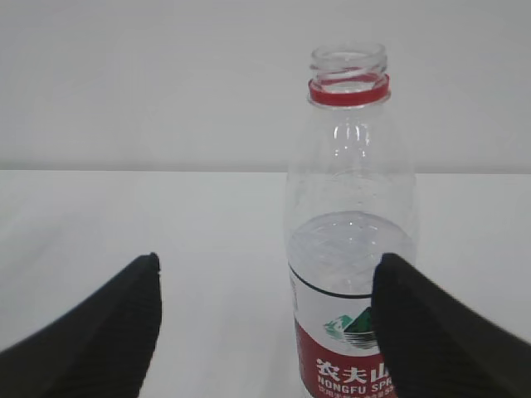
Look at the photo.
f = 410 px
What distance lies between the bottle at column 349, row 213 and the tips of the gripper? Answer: 6.8 cm
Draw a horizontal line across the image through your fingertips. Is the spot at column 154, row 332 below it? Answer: yes
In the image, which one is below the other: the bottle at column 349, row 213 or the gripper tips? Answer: the gripper tips
